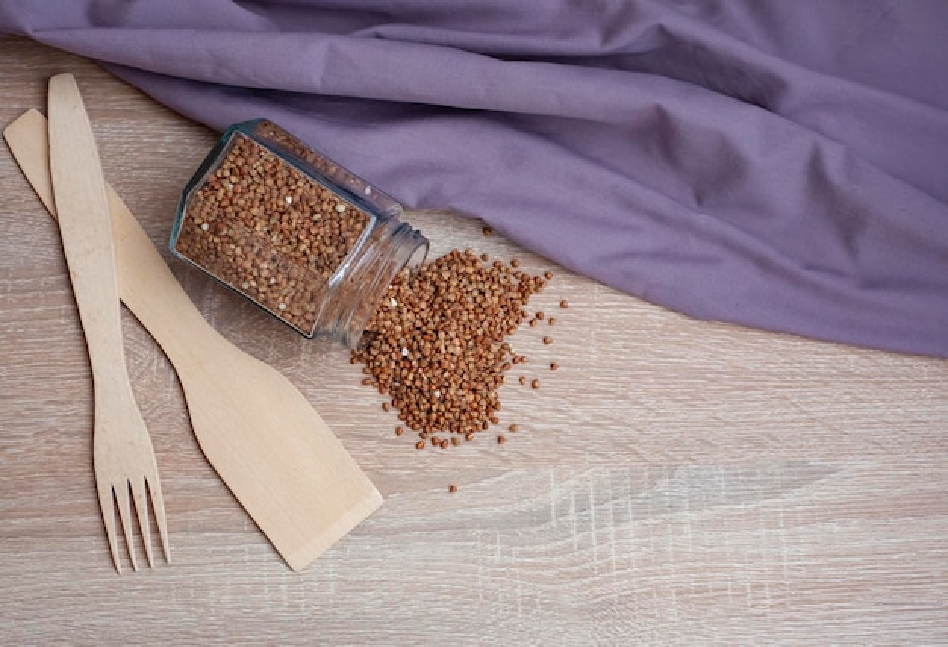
- Quick question, how long is the jar neck (m)? Reply in plain English.
- 0.073 m, roughly.
- Quick question, how long is the fork tine at (109, 521) (m)? Reply in plain English.
- 0.047 m, roughly.
- Quick question, how long is the wooden fork (m)? Reply in plain English.
- 0.266 m, roughly.
- Quick one: depth of the fork tine at (109, 521) (m)? Reply in plain English.
- The camera is 0.858 m from the fork tine at (109, 521).
- Could you tell me the width of the tipped over glass jar at (294, 232) (m)? Reply in plain English.
- Somewhere near 0.082 m.
